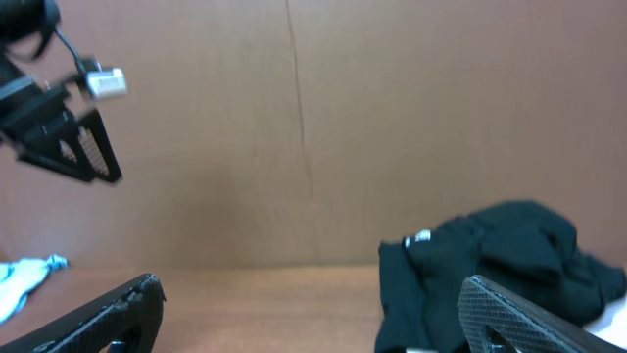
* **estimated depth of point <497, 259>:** 31 centimetres.
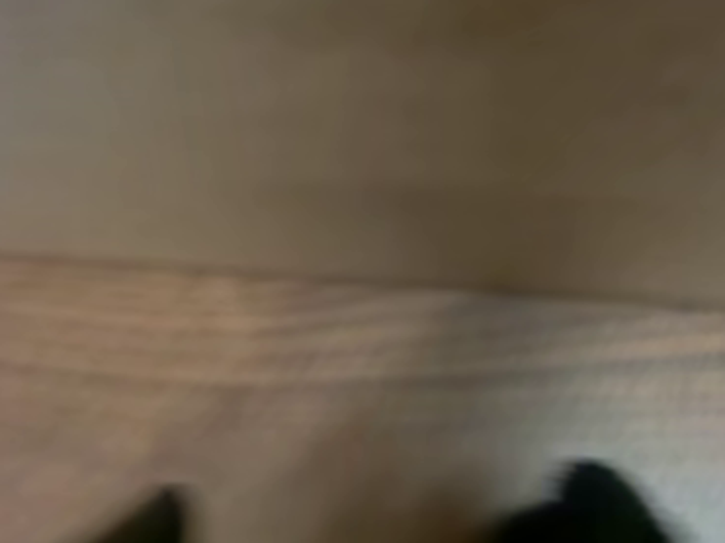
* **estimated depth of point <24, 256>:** 28 centimetres.
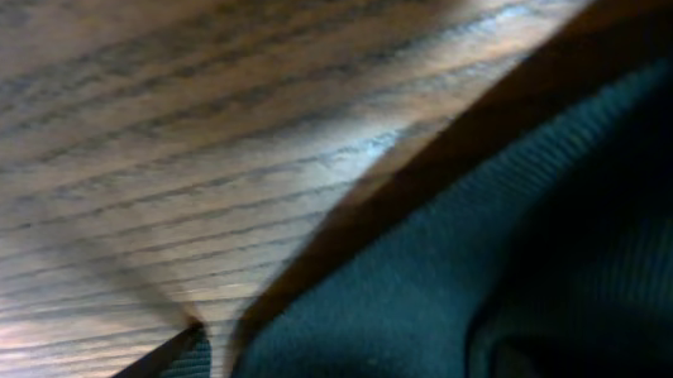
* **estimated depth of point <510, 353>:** 7 centimetres.
